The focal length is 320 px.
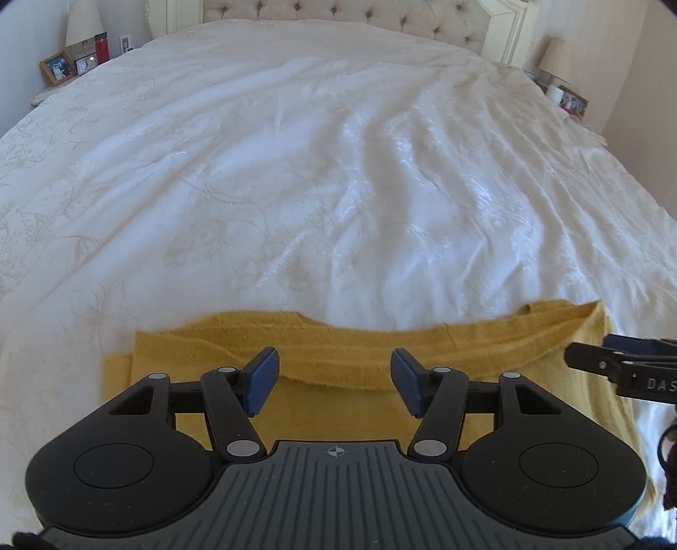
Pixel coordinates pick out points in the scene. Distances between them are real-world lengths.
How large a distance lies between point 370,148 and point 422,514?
400mm

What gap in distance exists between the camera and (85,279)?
20.1 cm

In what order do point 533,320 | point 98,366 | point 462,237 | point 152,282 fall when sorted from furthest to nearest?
point 462,237 → point 533,320 → point 152,282 → point 98,366

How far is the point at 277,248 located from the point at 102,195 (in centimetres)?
21.3

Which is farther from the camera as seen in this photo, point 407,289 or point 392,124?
point 392,124

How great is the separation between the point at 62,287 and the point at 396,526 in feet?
0.942

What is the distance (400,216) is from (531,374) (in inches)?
7.25

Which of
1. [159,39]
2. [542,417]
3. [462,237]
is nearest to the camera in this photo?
[542,417]

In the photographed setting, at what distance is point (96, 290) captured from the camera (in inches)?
7.77

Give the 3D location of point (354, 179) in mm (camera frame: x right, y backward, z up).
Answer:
(17, -329, 101)

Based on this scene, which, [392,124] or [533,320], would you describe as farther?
[392,124]

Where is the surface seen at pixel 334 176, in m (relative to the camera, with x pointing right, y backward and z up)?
(-0.005, -0.328, 0.105)

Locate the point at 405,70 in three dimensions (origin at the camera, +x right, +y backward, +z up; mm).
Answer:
(169, -668, 516)

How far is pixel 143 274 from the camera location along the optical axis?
215mm

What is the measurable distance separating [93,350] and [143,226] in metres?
0.121

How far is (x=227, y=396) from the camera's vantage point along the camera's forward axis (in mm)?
81

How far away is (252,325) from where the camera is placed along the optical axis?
0.197 m

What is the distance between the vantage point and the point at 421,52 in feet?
2.705

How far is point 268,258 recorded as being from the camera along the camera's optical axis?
24.3 centimetres

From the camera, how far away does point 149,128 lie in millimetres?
355

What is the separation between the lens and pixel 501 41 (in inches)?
43.02

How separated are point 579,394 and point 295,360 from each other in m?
0.237

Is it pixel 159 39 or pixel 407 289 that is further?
pixel 159 39
